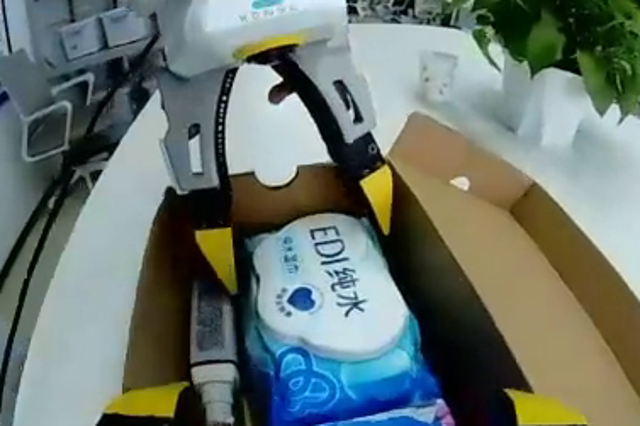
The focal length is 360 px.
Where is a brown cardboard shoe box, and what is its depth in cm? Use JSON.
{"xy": [508, 289], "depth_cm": 17.4}
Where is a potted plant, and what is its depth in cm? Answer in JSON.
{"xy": [572, 39], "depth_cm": 34.3}
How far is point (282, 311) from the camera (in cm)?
17.2
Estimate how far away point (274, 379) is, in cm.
15.5
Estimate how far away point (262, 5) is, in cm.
9.8
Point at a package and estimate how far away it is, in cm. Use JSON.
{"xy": [331, 333], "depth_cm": 16.3}
